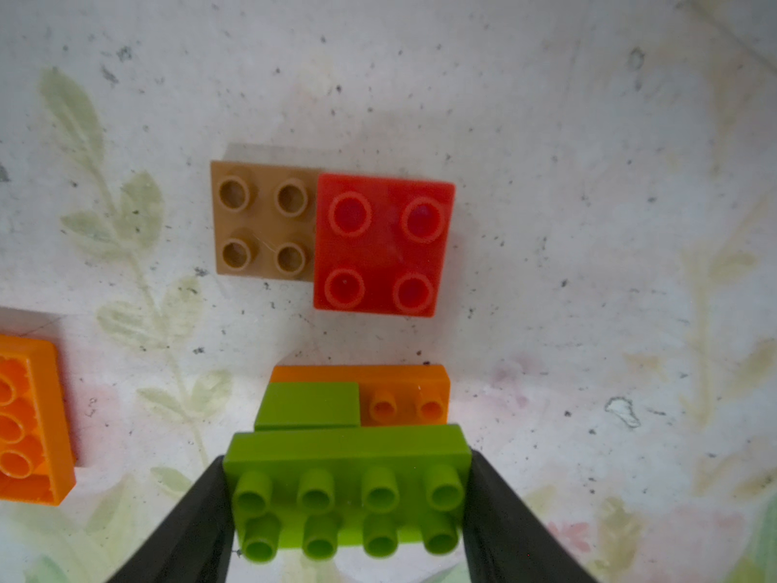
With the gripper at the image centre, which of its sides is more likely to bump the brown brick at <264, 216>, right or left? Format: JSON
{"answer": "left"}
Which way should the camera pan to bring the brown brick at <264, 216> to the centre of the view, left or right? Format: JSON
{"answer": "left"}
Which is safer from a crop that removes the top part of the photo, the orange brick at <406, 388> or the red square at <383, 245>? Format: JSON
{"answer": "the orange brick"}
